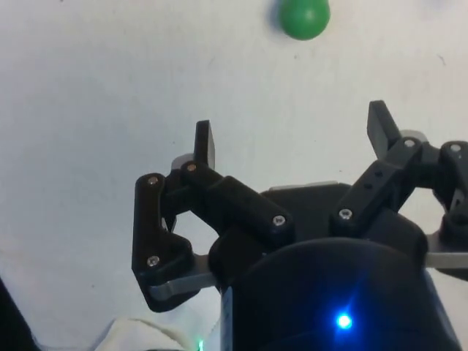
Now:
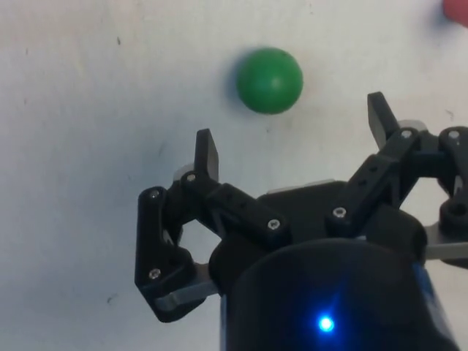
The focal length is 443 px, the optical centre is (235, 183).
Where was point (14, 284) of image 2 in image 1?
[77, 165]
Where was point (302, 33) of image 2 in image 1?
out of view
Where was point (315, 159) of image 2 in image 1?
[329, 86]
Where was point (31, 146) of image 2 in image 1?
[110, 48]
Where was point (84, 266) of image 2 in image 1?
[134, 156]
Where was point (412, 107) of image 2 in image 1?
[412, 50]
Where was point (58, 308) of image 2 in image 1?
[108, 191]
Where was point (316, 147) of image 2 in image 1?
[331, 76]
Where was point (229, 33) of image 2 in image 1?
out of view
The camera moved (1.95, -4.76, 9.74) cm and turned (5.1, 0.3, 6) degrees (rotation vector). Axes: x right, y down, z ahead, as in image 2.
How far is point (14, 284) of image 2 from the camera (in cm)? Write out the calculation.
Same point in image 1: (77, 165)
Lens distortion: small
Corrected for the turn = (77, 165) rotated by (-5.1, -0.3, -6) degrees = (75, 221)
Disparity in y = 221 - 284 = -63 px
Pixels from centre = 221 - 183 = 38 px
Depth = (focal length · move down - pixels from centre · move ahead) / disparity = (443 · (-4.76) - 38 · 9.74) / (-63) = (-2108.68 - 370.12) / (-63) = -2478.8 / (-63) = 39.3 cm
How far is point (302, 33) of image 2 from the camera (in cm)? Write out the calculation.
Same point in image 1: out of view, so can't triangulate
Depth ≈ 30.0 cm
